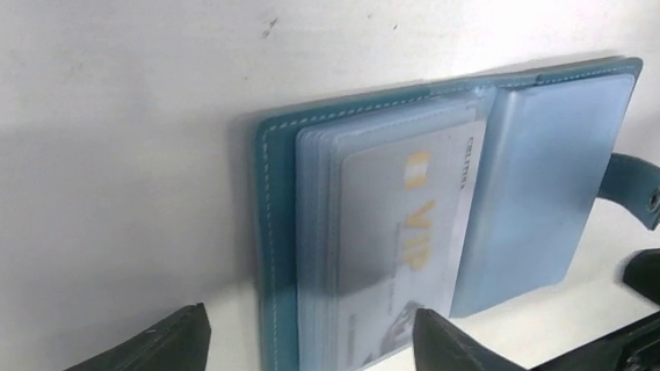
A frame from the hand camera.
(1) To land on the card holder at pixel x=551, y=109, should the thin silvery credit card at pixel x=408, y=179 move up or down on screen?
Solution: up
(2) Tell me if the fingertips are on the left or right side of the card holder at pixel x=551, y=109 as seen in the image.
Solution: left
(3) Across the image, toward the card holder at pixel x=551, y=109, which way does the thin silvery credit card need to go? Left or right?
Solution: right
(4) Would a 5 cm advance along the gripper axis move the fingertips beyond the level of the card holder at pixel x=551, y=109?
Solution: no
